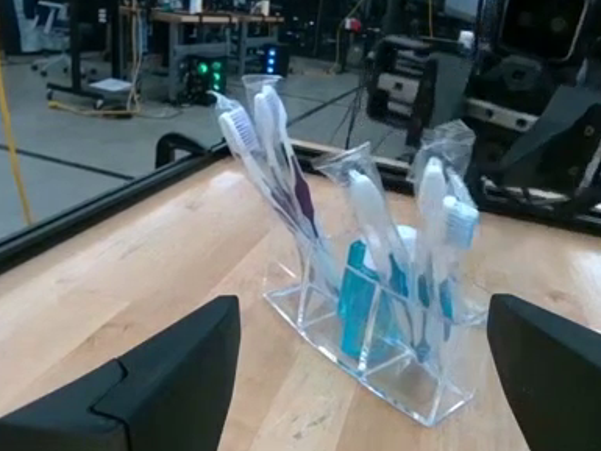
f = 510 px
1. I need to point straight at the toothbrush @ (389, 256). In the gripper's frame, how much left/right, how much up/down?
Move the gripper 3.5 cm to the right and 7.2 cm down.
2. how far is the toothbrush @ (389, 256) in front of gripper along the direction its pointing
Still 19.3 cm.
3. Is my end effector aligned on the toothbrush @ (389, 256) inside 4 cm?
No.
